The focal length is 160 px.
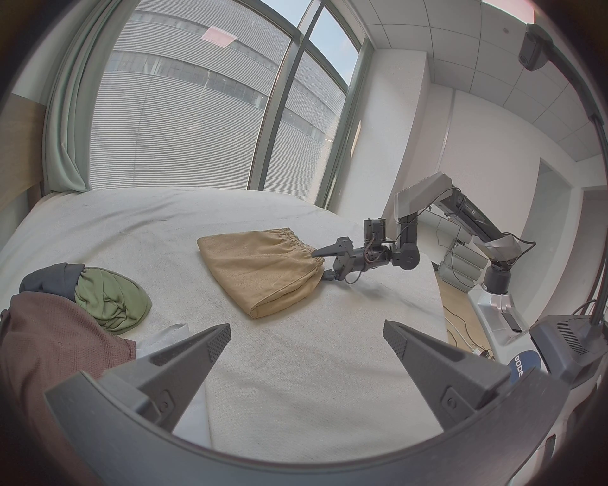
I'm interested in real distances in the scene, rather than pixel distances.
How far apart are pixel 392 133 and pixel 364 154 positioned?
0.454 meters

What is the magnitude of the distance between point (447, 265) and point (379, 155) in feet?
5.686

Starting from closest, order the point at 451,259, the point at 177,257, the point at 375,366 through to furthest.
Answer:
the point at 375,366 < the point at 177,257 < the point at 451,259

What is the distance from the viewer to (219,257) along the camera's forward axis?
0.317 meters

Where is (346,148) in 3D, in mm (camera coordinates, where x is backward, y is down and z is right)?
(-1923, -1230, 552)

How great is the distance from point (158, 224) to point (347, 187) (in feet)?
6.934

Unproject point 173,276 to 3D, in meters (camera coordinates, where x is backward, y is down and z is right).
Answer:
(-0.260, 0.064, -0.250)

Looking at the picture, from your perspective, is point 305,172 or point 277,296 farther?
point 305,172

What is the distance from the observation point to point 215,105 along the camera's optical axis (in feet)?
2.922

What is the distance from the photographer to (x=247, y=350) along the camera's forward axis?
0.196m

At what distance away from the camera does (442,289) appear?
5.259ft

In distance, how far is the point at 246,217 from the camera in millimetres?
674

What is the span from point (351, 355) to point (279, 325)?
0.128 metres

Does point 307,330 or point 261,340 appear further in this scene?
point 307,330

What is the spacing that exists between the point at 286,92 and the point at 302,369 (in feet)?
5.784

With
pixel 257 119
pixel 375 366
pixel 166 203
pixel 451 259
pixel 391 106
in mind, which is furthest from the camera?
pixel 451 259

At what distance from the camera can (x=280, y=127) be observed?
1330 millimetres

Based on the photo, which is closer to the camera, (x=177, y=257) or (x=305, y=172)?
(x=177, y=257)

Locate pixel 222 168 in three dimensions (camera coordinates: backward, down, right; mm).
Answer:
(-1197, -616, -668)

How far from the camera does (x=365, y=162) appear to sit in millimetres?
1909

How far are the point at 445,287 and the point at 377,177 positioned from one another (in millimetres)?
1683

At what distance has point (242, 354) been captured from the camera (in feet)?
0.618

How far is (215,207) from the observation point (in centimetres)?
69.0
